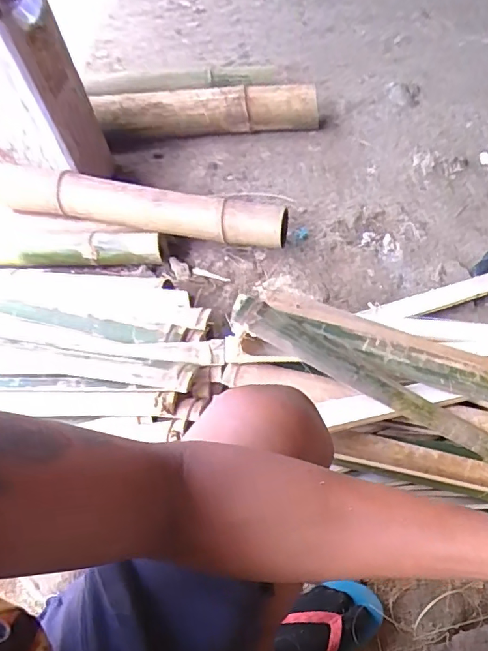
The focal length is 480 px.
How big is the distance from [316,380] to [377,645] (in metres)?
0.39

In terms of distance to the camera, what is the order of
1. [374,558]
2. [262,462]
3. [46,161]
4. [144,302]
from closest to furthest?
[374,558] → [262,462] → [144,302] → [46,161]

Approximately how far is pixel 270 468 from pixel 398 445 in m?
0.39

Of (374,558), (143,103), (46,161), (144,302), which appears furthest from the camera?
(143,103)

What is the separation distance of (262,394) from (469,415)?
40.5cm

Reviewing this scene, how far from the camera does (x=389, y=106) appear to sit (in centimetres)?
154.6

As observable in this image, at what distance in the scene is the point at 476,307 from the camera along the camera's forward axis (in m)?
0.94

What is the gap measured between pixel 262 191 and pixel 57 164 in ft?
1.42

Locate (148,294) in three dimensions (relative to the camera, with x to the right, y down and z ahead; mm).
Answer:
(-149, -32, 959)

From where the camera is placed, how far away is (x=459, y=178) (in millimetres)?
1232

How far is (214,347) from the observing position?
2.630 feet

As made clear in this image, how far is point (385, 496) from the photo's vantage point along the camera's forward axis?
260mm

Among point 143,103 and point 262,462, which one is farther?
point 143,103

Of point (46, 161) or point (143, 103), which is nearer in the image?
point (46, 161)

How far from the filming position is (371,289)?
1.01 meters

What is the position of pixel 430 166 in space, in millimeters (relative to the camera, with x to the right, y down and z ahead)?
(483, -374, 1260)

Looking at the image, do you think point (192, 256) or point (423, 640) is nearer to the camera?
point (423, 640)

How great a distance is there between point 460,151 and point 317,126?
400 mm

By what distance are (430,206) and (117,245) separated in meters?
0.70

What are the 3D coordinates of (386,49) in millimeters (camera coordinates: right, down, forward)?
(542, -910, 1914)

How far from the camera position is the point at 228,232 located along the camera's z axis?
1.07 meters

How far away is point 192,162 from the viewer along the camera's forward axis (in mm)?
1516

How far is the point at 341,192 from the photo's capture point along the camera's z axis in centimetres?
130.1
